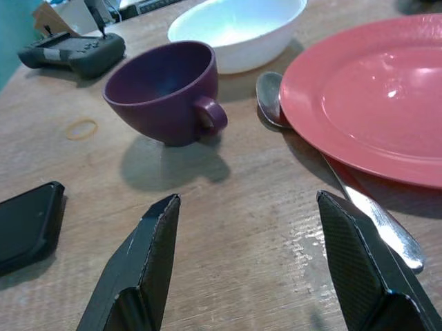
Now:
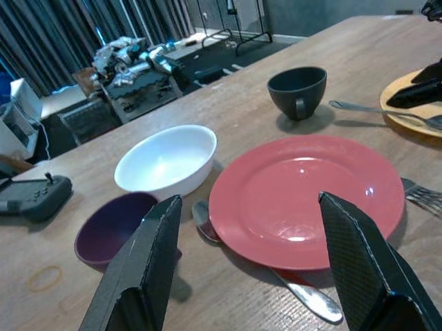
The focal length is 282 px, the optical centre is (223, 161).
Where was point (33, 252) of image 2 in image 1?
[76, 105]
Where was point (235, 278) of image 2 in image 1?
[290, 172]
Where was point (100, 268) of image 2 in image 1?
[126, 116]
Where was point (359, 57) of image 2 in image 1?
out of view
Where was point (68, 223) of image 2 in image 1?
hidden
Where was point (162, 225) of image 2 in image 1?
on the gripper
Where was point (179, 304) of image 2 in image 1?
[211, 184]
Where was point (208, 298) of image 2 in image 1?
[248, 185]
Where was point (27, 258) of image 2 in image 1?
[70, 109]
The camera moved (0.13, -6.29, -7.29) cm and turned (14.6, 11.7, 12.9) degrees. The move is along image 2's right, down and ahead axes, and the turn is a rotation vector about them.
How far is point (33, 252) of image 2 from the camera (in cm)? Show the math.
Same point in image 1: (76, 105)
Lens distortion: small
Corrected for the turn = (76, 105) rotated by (-14.6, -11.7, -12.9) degrees = (-8, 221)
Parallax in x = -8 − 33 = -41 px
Pixels from centre = -8 − 223 = -231 px
Depth = (focal length × move right − pixels from centre × move ahead) ÷ parallax = (282 × 0.13 − (-231) × (-7.29)) ÷ (-41) = (36.66 − 1683.99) ÷ (-41) = -1647.33 ÷ (-41) = 40.2 cm
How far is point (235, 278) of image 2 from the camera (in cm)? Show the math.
Same point in image 1: (290, 172)
Lens distortion: small
Corrected for the turn = (290, 172) rotated by (-14.6, -11.7, -12.9) degrees = (242, 235)
Parallax in y = 235 − 278 = -43 px
Pixels from centre = 235 − 161 = 74 px
Depth = (focal length × move down − pixels from centre × move ahead) ÷ parallax = (282 × (-6.29) − 74 × (-7.29)) ÷ (-43) = (-1773.78 − (-539.46)) ÷ (-43) = -1234.32 ÷ (-43) = 28.7 cm
